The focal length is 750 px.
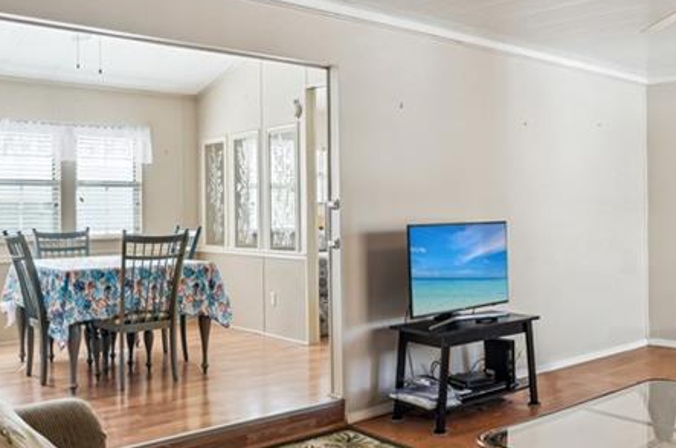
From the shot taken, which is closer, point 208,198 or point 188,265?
point 188,265

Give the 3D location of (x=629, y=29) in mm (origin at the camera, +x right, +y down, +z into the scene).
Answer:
(1904, -1264, 4739)

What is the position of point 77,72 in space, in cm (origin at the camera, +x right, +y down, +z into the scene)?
(-232, -136, 692)

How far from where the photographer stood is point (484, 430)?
4.01 meters

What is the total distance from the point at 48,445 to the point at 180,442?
217 centimetres

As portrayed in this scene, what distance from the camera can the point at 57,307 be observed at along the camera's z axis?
5042 millimetres

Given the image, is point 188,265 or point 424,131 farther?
point 188,265

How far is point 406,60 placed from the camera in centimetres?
456

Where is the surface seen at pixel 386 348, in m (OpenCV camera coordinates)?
(0.30, 0.75, 4.45)

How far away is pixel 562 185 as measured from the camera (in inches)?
218

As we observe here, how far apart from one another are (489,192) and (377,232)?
1051 mm

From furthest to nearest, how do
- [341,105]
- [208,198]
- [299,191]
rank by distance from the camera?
[208,198], [299,191], [341,105]

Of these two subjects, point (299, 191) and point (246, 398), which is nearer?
point (246, 398)

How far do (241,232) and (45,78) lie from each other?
2.26m

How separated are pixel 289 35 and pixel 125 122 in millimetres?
3938

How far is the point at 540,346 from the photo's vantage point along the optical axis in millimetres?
5327

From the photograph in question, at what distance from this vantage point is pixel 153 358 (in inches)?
239

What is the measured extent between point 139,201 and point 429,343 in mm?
4370

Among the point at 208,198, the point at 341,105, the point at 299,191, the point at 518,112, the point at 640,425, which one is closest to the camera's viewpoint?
the point at 640,425

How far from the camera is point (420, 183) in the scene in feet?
15.1

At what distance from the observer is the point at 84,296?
5.07 meters

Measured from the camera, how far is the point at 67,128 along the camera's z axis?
7143 mm

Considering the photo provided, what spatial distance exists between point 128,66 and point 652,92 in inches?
184
